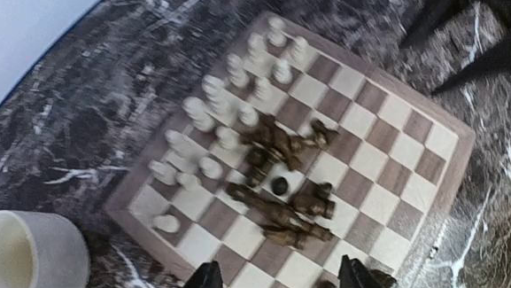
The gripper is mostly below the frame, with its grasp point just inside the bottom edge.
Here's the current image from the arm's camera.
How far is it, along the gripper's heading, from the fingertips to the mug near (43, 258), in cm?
5.9 centimetres.
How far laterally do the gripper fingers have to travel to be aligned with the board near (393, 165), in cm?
Right 11.3 centimetres.
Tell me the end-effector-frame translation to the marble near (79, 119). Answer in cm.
Left 24.3 centimetres, down 5.0 centimetres and forward 22.9 centimetres.
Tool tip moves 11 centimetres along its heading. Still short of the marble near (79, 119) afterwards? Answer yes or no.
Yes.
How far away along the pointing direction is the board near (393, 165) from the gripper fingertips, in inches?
6.7 inches.
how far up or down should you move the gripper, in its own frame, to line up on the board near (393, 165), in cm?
Down 7.0 centimetres.
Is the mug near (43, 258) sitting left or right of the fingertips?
Left.
